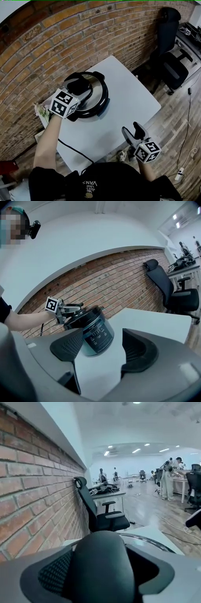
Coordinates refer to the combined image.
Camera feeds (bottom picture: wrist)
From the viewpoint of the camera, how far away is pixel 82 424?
219.0cm

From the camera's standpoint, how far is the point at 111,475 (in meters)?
5.393

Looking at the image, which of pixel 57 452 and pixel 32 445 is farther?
pixel 57 452

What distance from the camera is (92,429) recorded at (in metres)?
2.291

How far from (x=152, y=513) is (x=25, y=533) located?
8.144 feet

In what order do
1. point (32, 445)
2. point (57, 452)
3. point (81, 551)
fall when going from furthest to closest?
1. point (57, 452)
2. point (32, 445)
3. point (81, 551)

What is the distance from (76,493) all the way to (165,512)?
223.3 centimetres

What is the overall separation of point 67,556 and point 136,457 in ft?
19.715

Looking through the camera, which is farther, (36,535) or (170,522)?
(170,522)

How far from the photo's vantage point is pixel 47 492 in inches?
18.09

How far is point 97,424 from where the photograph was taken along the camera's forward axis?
2.233m

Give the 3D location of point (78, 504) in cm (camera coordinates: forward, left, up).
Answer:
(120.6, 29.8, -2.9)

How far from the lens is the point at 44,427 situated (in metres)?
0.324

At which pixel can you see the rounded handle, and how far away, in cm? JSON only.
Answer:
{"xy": [101, 558], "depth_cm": 8.4}

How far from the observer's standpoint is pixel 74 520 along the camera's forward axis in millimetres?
881

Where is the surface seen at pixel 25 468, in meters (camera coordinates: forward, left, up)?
(0.289, 0.313, 0.143)

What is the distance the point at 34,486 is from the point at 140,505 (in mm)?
2848

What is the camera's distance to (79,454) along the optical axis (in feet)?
3.855
